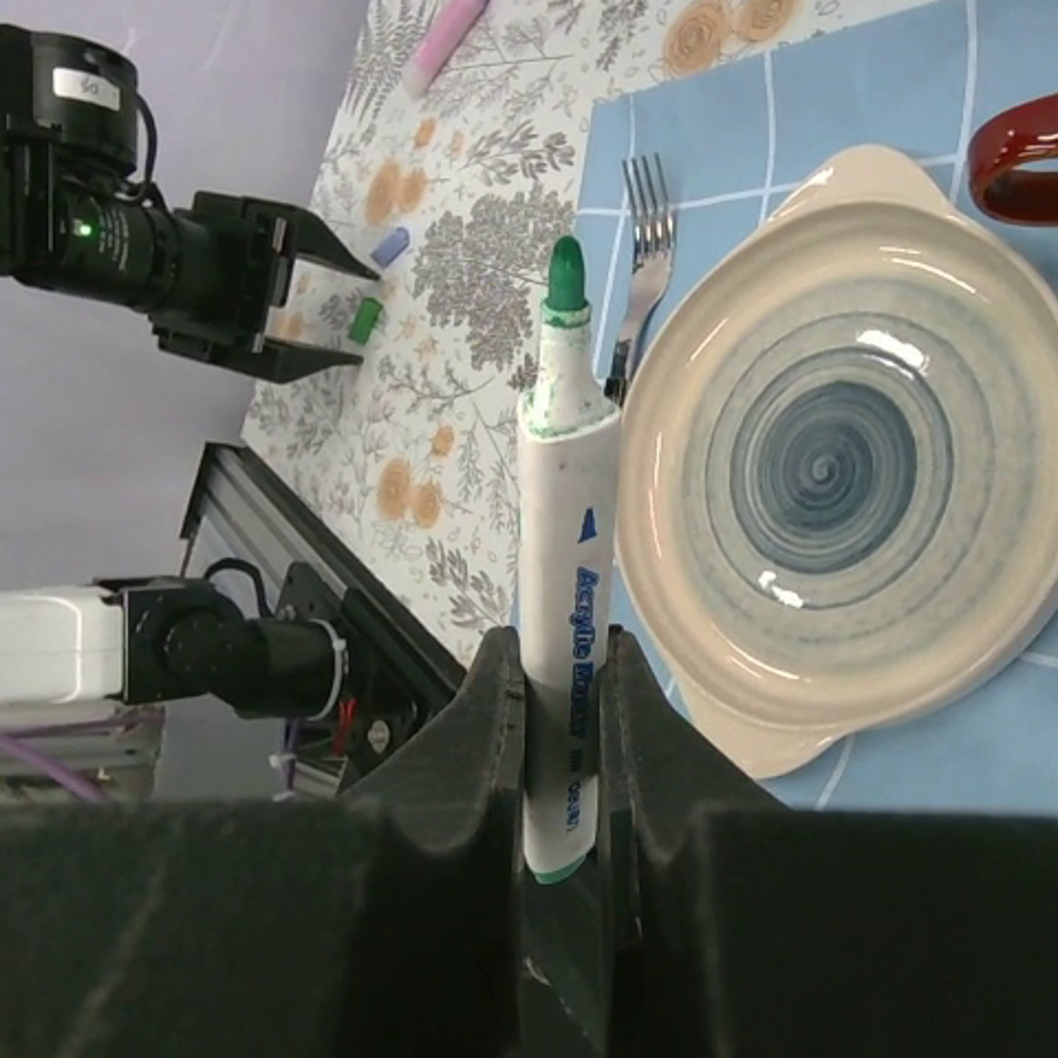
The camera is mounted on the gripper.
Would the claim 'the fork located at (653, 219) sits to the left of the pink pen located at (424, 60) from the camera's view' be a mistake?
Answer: yes
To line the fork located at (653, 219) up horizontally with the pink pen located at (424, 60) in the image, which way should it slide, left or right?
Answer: left
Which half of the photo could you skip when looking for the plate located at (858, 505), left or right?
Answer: left
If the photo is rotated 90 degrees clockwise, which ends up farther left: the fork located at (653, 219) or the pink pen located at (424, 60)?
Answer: the fork
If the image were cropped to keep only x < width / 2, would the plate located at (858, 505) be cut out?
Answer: yes
